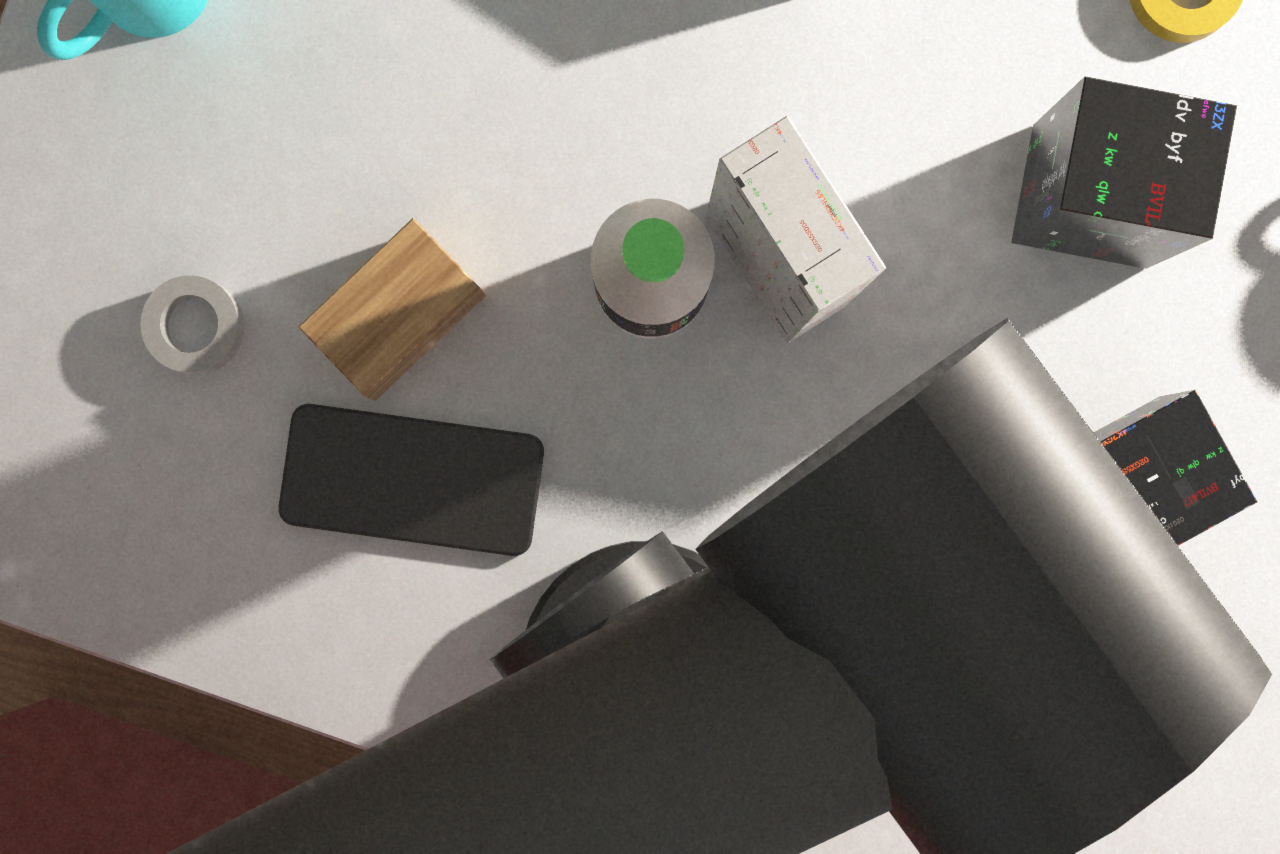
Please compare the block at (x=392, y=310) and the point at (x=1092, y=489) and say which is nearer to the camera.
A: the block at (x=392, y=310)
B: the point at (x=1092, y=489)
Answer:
B
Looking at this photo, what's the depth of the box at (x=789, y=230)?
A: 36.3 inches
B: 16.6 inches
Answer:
A
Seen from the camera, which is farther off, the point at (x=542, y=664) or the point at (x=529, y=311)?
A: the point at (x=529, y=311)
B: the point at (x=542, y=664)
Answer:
A
